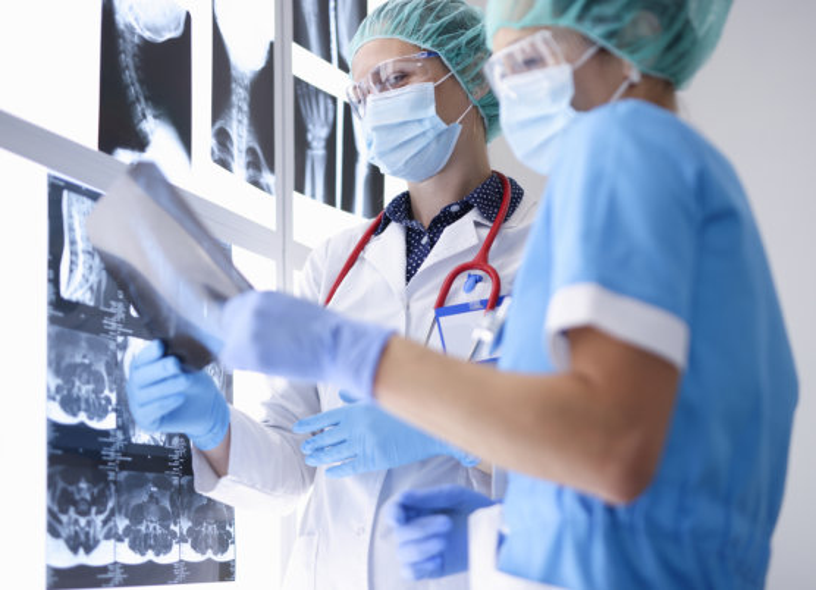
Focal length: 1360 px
the red stethoscope at x=454, y=273 to the lab coat sleeve at x=269, y=436 straight line (feet): 1
depth at the lab coat sleeve at x=269, y=436 (feet): 6
farther object (the x-ray film at x=165, y=261 | the blue latex glove at x=367, y=441): blue latex glove
the red stethoscope camera depth (feet): 6
